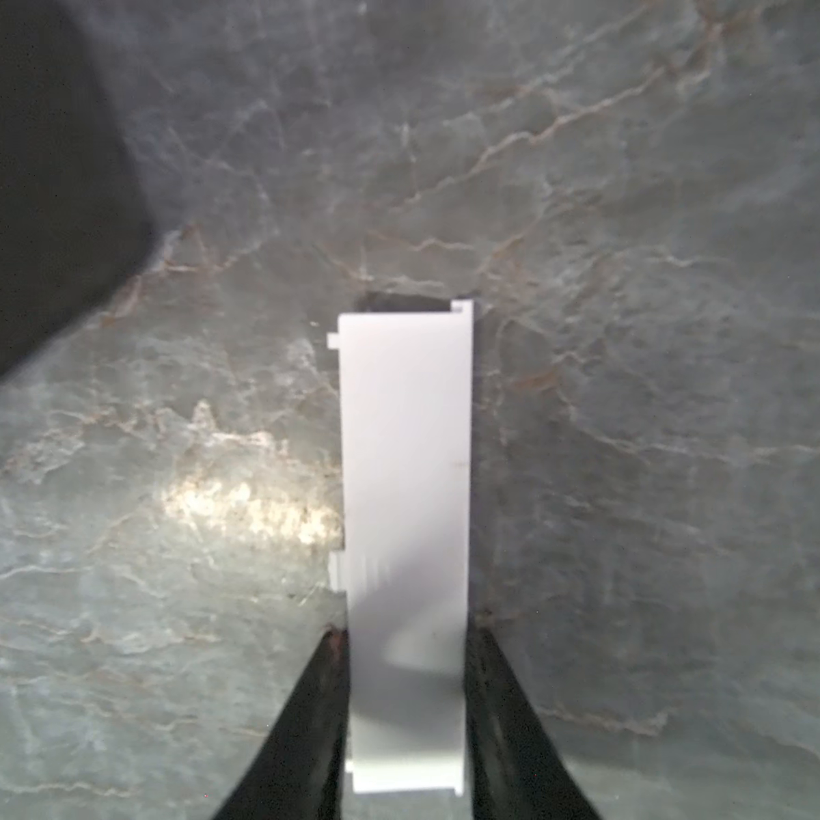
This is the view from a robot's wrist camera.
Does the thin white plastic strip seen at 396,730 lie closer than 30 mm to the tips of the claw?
yes
